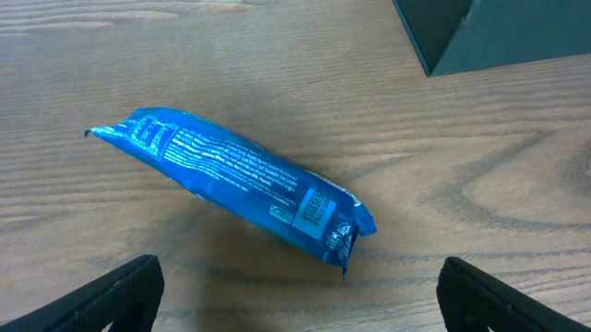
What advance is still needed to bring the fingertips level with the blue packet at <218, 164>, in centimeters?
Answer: 8.8 cm.
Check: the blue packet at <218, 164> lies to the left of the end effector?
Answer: yes
